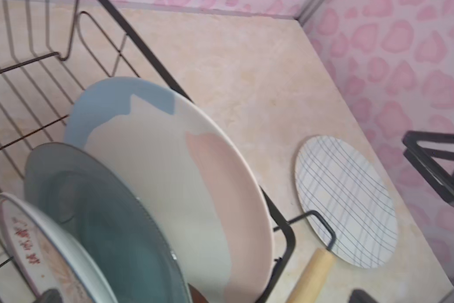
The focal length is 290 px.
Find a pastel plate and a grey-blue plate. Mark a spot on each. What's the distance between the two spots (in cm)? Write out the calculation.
Pastel plate: pixel (135, 124), depth ≈ 26.6 cm
Grey-blue plate: pixel (71, 187), depth ≈ 27.0 cm
Offset across the image ≈ 8.0 cm
Depth offset = 27.0 - 26.6 = 0.4 cm
Straight-line distance = √(offset across the image² + depth offset²) = √(8.0² + 0.4²) = 8.0 cm
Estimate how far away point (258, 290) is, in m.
0.260
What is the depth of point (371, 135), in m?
0.781
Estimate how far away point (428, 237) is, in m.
0.695
